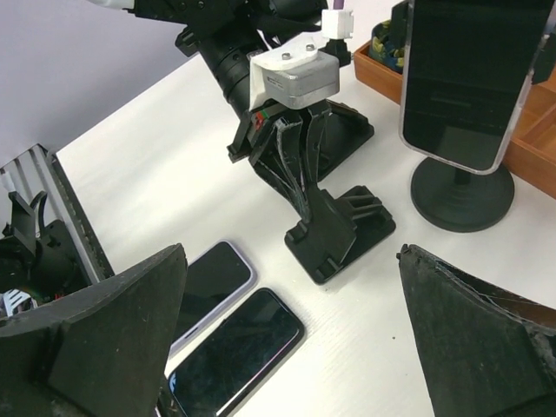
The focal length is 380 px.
To nudge the phone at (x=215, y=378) with the gripper, which way should the gripper head, left or right, from the camera's view?
Answer:
left
If the left and right halves of the photo were swapped, would the stand at (x=462, y=200) end up in the left half?
Answer:
yes
